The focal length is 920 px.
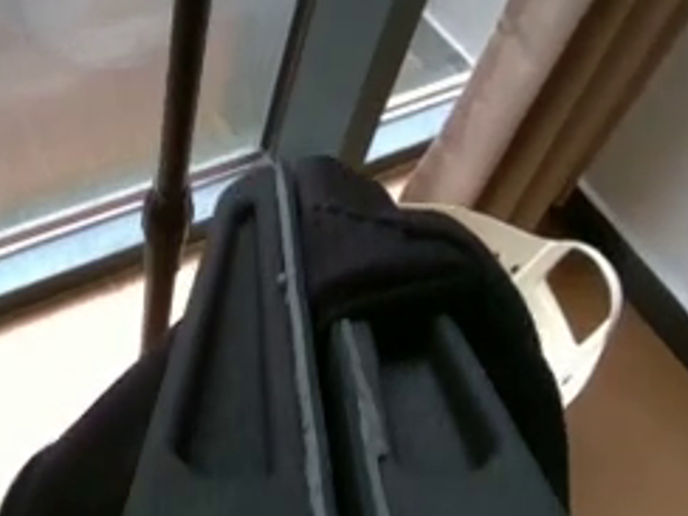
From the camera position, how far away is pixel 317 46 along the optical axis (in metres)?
1.408

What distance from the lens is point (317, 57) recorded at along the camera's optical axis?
1.421m

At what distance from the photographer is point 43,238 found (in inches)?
57.86

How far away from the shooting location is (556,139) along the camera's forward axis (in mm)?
1451

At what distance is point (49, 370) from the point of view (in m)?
1.398

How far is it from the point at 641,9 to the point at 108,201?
2.846ft

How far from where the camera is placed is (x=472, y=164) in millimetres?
1469

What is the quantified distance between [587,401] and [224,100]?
785 millimetres

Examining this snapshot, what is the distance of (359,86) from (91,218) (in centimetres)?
50.6

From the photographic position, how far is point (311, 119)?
4.934ft

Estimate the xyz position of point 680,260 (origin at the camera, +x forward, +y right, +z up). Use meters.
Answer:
(1.607, 0.552, -0.002)

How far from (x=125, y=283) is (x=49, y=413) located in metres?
0.261

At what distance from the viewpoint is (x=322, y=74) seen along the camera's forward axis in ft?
4.662

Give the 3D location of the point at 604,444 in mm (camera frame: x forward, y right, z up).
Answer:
(1546, 412, -297)

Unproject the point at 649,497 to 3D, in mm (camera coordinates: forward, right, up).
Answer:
(1509, 470, -372)

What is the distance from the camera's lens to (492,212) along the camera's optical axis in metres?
1.542

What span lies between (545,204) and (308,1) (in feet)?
1.725
